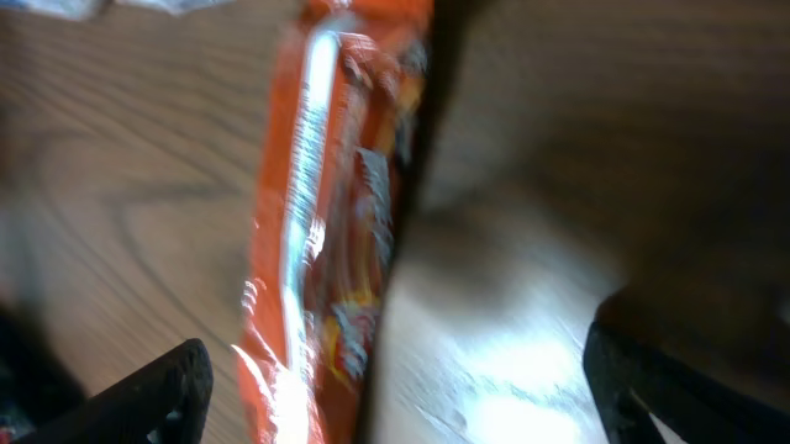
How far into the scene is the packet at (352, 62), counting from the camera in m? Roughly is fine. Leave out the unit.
0.09
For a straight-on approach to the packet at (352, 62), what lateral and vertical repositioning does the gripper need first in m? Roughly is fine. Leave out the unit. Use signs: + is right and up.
[-0.01, 0.07]
